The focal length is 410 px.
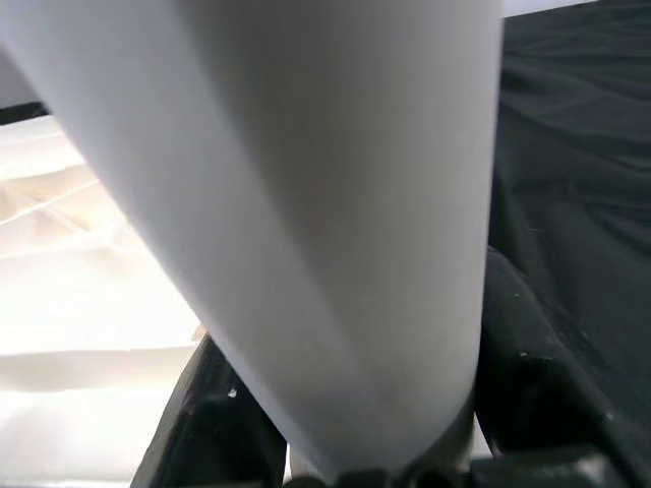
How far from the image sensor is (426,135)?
4.8cm

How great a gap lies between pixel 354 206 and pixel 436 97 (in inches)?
0.62

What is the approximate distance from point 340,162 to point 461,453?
5.3 cm

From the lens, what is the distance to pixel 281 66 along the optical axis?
41mm

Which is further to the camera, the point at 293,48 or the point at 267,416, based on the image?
the point at 267,416

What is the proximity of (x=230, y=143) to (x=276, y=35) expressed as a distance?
1.2 cm

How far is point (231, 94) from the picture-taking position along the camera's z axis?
0.04m

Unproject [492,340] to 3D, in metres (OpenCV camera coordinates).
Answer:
(0.024, 0.015, 0.060)

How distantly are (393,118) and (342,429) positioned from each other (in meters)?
0.04

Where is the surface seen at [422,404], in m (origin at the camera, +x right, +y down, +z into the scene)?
(0.013, 0.023, 0.057)

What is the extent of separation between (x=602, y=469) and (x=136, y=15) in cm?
7.4

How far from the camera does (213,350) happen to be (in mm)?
68

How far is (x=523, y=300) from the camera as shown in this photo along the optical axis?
64mm

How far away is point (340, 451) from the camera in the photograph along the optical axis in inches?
2.40

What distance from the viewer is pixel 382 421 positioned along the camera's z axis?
5.7 cm

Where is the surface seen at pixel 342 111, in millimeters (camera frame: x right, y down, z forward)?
(2, -14, 44)

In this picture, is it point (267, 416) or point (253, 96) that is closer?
point (253, 96)

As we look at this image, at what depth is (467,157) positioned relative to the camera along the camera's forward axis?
54mm

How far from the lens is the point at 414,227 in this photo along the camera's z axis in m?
0.05
